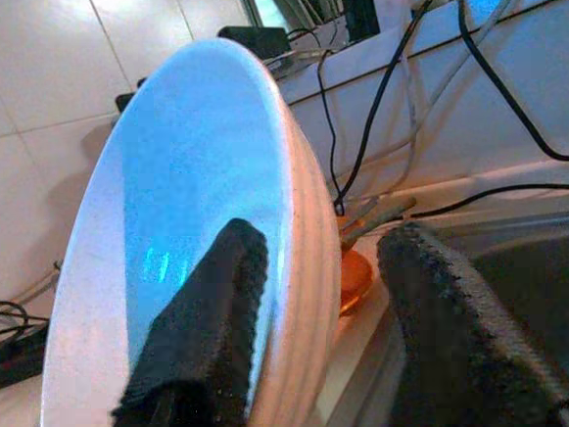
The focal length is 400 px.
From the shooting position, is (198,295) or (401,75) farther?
(401,75)

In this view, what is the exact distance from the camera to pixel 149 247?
0.213 meters

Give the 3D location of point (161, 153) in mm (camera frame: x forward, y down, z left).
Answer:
(204, -31, 64)

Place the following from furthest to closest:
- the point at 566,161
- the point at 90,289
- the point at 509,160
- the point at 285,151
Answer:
1. the point at 509,160
2. the point at 566,161
3. the point at 90,289
4. the point at 285,151

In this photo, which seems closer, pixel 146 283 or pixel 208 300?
pixel 208 300

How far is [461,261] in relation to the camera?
7.4 centimetres

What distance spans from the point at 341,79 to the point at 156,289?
0.375 metres

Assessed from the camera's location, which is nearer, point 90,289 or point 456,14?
point 90,289

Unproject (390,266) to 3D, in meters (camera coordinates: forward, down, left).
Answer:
(0.095, 0.013, -0.026)

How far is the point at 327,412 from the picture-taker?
0.266 metres

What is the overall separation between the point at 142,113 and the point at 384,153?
0.383m

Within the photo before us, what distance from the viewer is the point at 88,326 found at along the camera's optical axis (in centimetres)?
20.1

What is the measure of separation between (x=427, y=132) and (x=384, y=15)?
0.511 ft

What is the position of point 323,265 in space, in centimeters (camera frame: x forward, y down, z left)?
(9.3, 1.2, -0.9)

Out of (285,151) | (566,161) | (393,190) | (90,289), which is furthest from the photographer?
(393,190)

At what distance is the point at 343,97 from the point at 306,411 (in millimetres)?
463

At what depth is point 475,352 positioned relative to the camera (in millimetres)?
61

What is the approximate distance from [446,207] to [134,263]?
0.403 m

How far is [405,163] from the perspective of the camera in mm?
512

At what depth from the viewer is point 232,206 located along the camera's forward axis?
19.5 cm

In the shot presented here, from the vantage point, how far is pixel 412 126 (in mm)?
485

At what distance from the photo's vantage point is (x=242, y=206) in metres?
0.190
